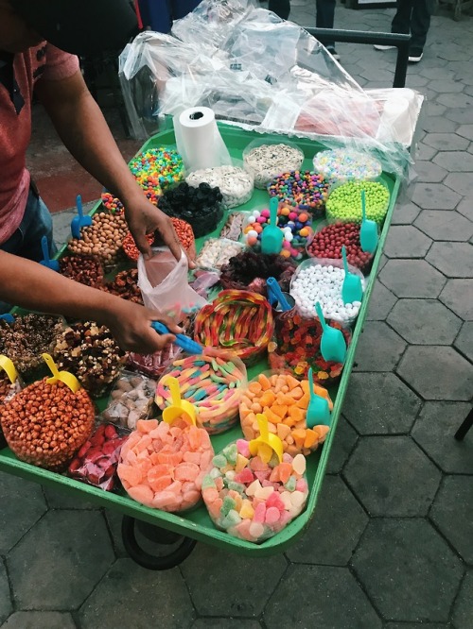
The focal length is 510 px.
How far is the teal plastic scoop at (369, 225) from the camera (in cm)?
202.1
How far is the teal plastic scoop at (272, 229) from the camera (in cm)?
210.0
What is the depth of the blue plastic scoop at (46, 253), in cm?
205.3
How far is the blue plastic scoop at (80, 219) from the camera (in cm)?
222.7
